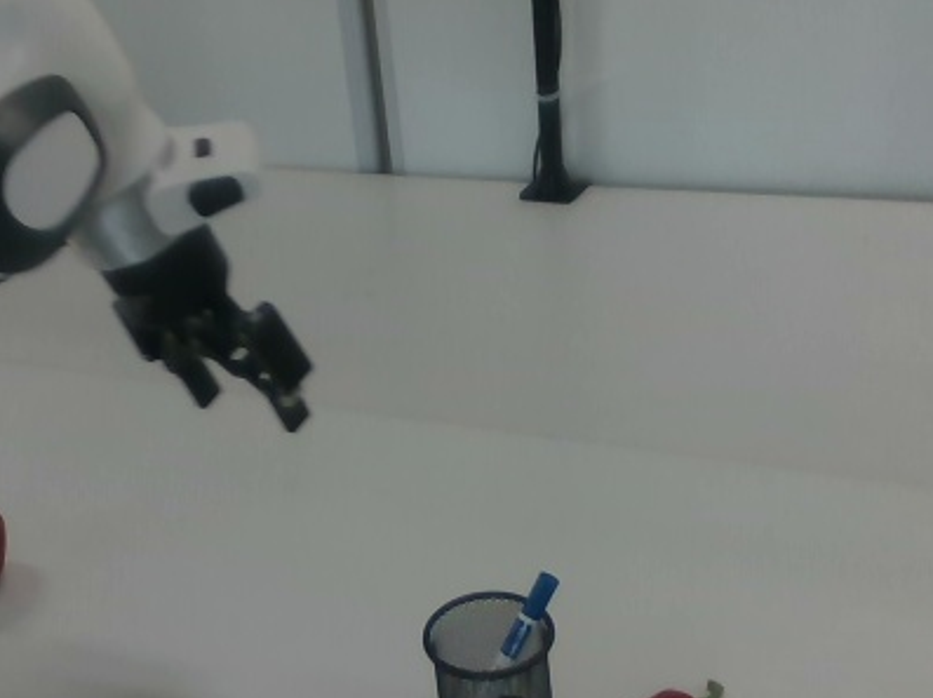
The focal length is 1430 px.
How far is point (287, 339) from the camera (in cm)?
91.1
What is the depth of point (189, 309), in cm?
89.6
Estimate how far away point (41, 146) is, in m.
0.750
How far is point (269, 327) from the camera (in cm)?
90.0
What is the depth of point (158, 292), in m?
0.885
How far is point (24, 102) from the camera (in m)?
0.752
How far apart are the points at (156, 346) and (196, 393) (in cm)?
4.4
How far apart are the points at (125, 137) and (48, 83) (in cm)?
6.7
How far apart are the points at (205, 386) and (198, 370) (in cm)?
1.5
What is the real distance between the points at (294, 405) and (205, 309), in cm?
9.3
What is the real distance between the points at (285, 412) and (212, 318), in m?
0.086
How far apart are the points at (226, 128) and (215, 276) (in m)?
0.091
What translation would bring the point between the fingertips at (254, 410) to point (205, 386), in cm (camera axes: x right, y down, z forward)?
-3.7, -1.8, 2.0
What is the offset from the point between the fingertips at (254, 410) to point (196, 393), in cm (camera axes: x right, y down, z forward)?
-4.3, -1.3, 1.5
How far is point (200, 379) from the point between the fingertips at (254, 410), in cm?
4.8
